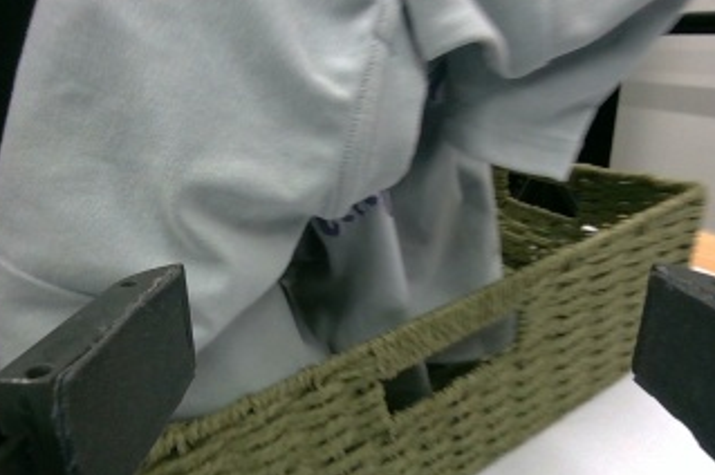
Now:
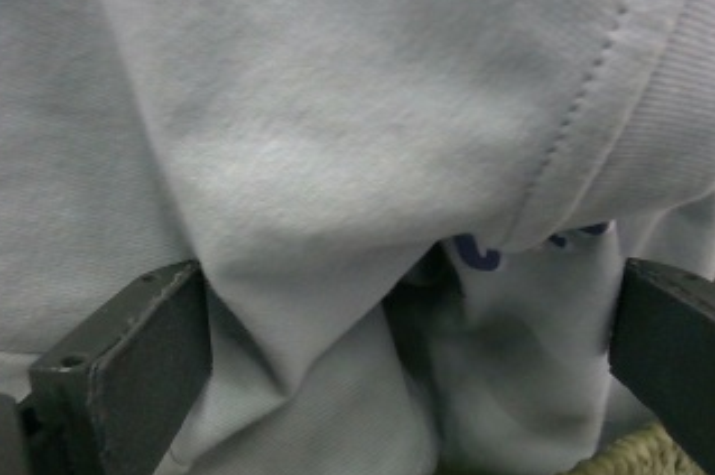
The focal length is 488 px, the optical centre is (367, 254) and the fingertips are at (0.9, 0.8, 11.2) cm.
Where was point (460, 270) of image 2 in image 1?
[323, 239]
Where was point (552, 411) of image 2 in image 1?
[383, 315]
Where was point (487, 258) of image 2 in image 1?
[334, 229]
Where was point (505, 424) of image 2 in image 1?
[362, 329]
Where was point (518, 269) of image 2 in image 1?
[350, 233]
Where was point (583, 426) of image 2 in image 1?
[401, 315]
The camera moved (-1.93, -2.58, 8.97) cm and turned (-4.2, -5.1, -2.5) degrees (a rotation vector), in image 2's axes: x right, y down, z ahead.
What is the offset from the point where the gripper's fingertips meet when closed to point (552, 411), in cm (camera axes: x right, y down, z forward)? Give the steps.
In image 1: (383, 315)
Lens distortion: small
With the camera's turn undone = (383, 315) rotated by (4.2, 5.1, 2.5) degrees = (425, 281)
Shift in y = 281 - 411 = -130 px
Pixels from centre = 281 - 254 = 27 px
Depth = (focal length * move down - pixels from centre * move ahead) / shift = (488 * (-2.58) - 27 * 8.97) / (-130) = (-1259.04 - 242.19) / (-130) = -1501.23 / (-130) = 11.5 cm
Right of the camera = (x - centre x) * depth / focal length = (552 - 367) * 11.5 / 488 = 4.4 cm
Down from the camera = (y - centre y) * depth / focal length = (411 - 254) * 11.5 / 488 = 3.7 cm
Offset = (right, down, depth) - fingertips = (4.4, 3.7, 11.5) - (0.9, 0.8, 11.2) = (3.5, 2.9, 0.3) cm
Between the fingers? no
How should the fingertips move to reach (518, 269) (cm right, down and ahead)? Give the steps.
In image 1: (350, 233)
Lens distortion: small
With the camera's turn undone = (350, 233) rotated by (4.2, 5.1, 2.5) degrees = (395, 197)
Shift in x = 395 - 518 = -123 px
Pixels from centre = 395 - 367 = 28 px
Depth = (focal length * move right - pixels from centre * move ahead) / shift = (488 * (-1.93) - 28 * 8.97) / (-123) = (-941.84 - 251.16) / (-123) = -1193 / (-123) = 9.7 cm
Right of the camera = (x - centre x) * depth / focal length = (518 - 367) * 9.7 / 488 = 3.0 cm
Down from the camera = (y - centre y) * depth / focal length = (269 - 254) * 9.7 / 488 = 0.3 cm
Offset = (right, down, depth) - fingertips = (3.0, 0.3, 9.7) - (0.9, 0.8, 11.2) = (2.1, -0.5, -1.5) cm
Between the fingers? maybe
